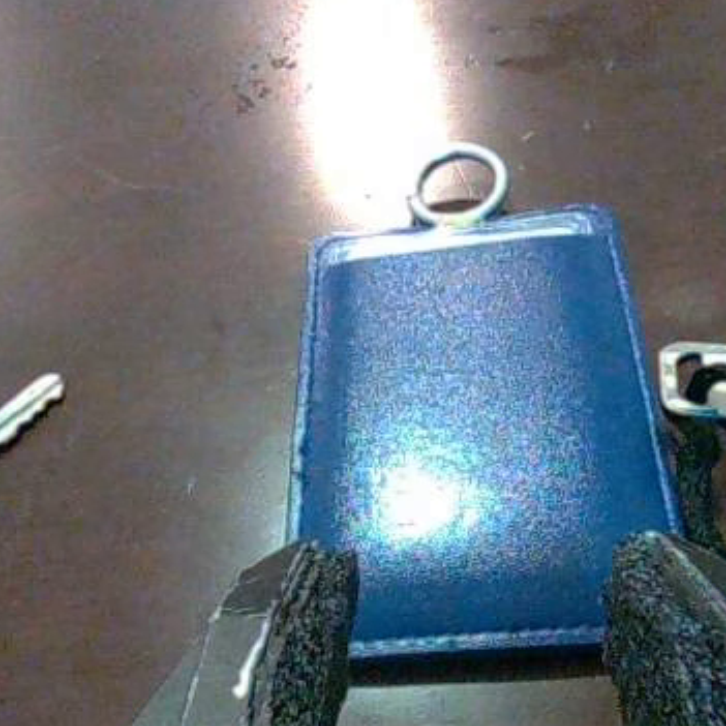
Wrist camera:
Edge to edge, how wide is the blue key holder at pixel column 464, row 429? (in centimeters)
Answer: Somewhere near 6.7 centimeters.
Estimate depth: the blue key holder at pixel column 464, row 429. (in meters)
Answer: Depth: 0.158 meters.
